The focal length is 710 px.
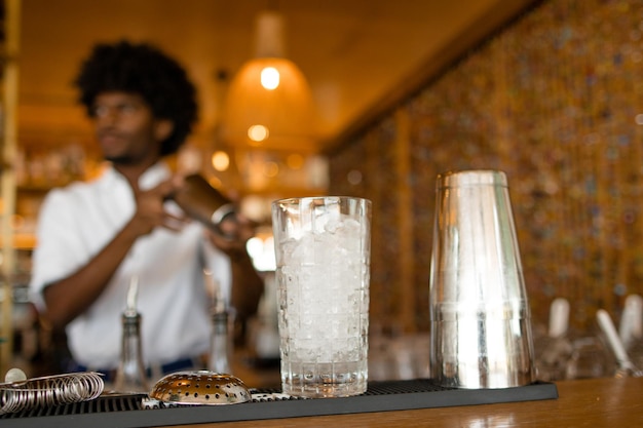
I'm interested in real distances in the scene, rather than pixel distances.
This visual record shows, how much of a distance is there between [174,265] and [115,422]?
143 cm

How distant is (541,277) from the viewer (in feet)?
8.85

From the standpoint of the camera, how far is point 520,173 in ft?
9.39

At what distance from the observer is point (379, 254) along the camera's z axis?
473 centimetres

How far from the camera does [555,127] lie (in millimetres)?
2607

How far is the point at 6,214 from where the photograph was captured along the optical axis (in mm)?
2869

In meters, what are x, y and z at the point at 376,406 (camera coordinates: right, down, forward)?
(0.05, 0.18, 0.66)

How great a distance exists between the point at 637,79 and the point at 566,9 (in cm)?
49

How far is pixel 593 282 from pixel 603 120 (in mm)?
552

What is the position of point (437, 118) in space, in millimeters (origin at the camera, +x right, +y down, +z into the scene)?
(624, -516, 3816)

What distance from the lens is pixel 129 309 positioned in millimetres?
1057

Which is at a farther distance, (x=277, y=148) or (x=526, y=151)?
(x=277, y=148)

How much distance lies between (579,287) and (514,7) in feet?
3.83

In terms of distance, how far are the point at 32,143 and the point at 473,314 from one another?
240 inches

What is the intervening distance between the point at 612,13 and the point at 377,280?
9.39 feet

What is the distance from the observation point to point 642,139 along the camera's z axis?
7.11 feet

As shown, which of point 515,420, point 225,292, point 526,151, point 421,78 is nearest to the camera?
point 515,420

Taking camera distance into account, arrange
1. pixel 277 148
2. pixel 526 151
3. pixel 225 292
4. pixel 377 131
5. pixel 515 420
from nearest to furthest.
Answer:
pixel 515 420, pixel 225 292, pixel 526 151, pixel 377 131, pixel 277 148

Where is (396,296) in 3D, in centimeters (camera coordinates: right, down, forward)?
(47, 51, 443)

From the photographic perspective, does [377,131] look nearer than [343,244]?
No

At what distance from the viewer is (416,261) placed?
13.5 feet

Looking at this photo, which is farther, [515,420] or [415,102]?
[415,102]

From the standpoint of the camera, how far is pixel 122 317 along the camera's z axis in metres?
1.06
